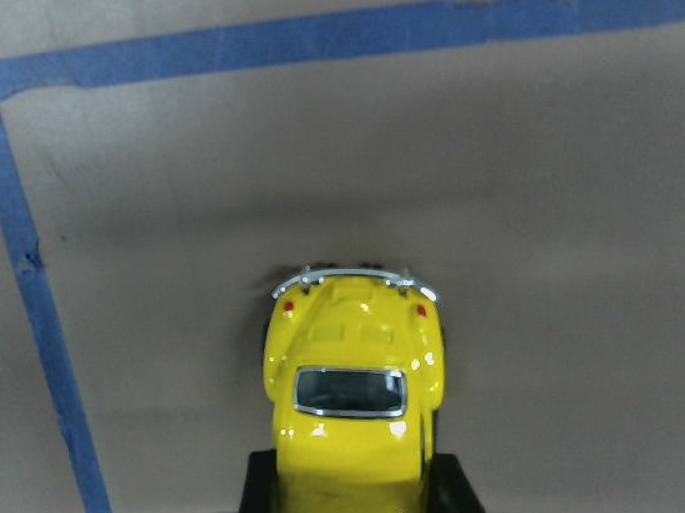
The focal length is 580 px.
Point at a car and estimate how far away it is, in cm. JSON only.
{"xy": [349, 391], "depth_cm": 13.3}
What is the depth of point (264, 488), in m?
0.137
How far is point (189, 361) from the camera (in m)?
0.172
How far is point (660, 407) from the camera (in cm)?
15.3
